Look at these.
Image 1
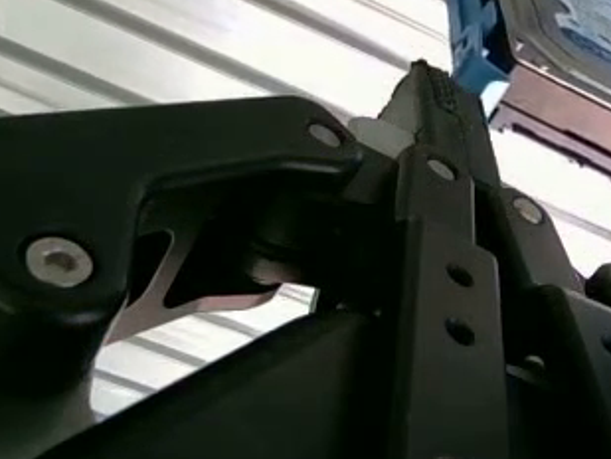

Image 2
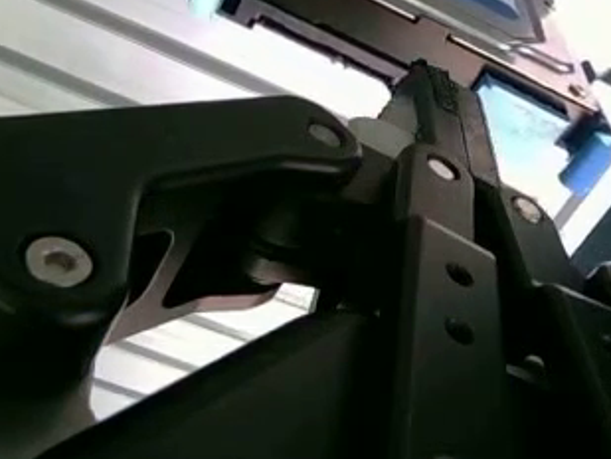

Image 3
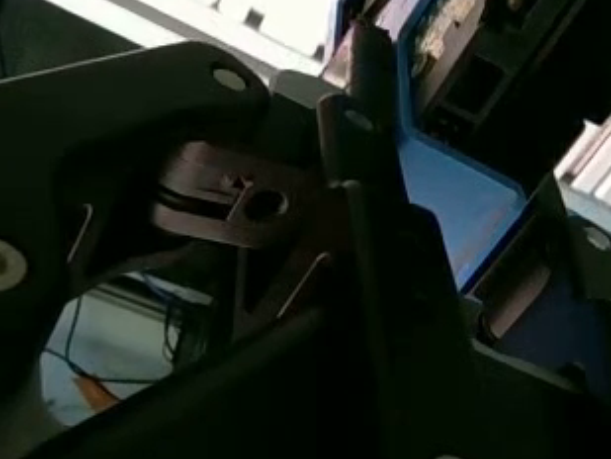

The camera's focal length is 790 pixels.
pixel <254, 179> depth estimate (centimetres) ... 11.1
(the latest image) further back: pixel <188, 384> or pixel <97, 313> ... pixel <97, 313>
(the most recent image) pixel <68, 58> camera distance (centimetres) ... 128.9
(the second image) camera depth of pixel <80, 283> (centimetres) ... 7.8
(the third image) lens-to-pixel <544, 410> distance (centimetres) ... 9.0
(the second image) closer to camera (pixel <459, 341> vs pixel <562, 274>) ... pixel <459, 341>
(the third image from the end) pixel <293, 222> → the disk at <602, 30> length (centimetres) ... 17.7
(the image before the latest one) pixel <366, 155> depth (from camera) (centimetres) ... 12.8
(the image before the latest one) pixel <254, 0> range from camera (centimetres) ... 18.8
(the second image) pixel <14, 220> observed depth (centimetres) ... 8.1
